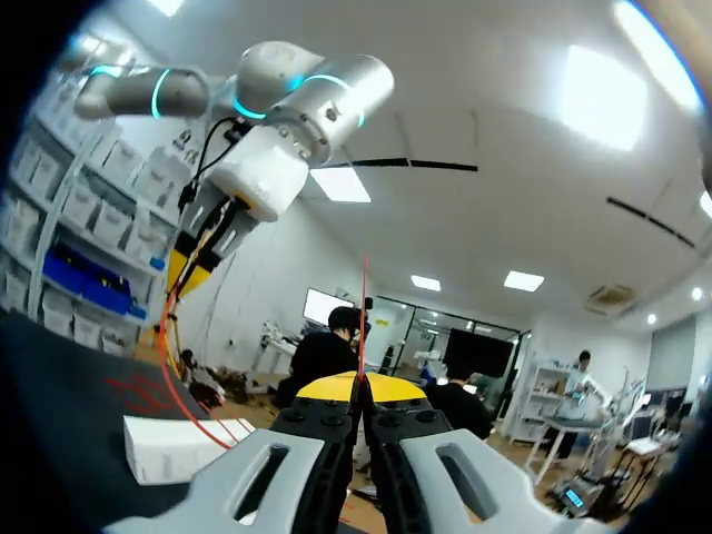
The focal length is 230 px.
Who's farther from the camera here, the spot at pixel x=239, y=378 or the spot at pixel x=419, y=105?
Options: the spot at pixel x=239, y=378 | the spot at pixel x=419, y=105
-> the spot at pixel x=239, y=378
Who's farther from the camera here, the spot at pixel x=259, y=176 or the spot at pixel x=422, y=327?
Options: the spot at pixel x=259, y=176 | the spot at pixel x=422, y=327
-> the spot at pixel x=422, y=327
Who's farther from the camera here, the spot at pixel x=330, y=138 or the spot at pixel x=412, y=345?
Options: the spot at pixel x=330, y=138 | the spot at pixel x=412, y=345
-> the spot at pixel x=412, y=345
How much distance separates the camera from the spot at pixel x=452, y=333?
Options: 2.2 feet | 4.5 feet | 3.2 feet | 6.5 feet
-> 6.5 feet
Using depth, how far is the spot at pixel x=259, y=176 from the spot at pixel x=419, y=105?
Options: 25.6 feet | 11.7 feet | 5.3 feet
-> 5.3 feet
